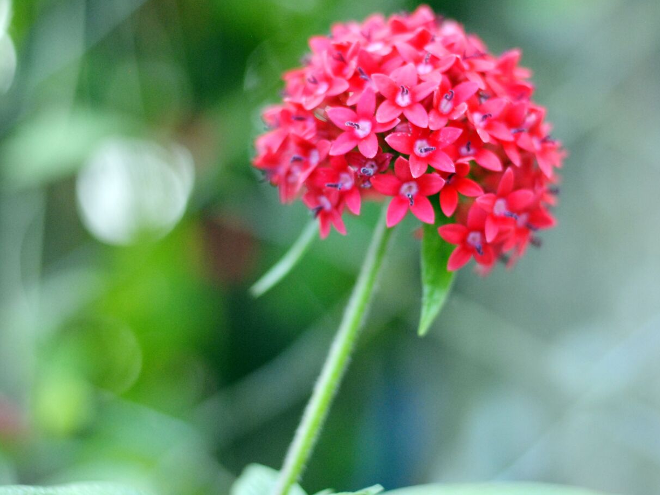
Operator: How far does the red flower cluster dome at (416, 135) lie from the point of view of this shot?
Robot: 9.2 inches
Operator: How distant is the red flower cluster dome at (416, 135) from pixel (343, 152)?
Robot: 0.7 inches
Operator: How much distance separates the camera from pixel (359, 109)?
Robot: 9.3 inches
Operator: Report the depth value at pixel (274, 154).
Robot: 10.1 inches
